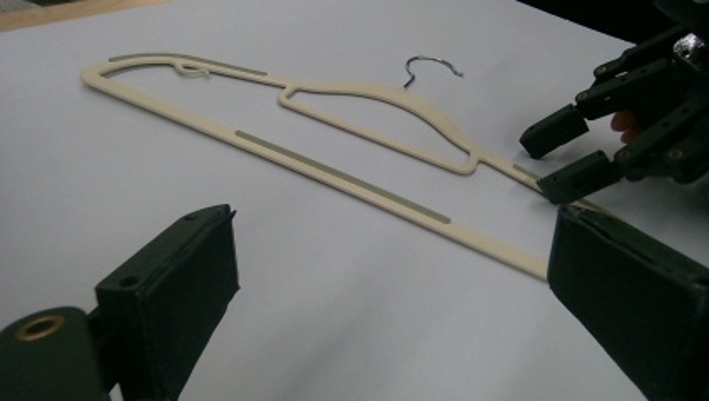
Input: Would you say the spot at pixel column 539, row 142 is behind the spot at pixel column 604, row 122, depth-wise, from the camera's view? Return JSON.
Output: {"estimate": false}
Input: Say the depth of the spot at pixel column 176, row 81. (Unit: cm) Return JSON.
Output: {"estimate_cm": 27.8}
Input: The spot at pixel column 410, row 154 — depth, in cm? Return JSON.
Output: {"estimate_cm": 25.0}
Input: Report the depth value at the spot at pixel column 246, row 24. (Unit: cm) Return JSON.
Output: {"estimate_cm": 35.7}
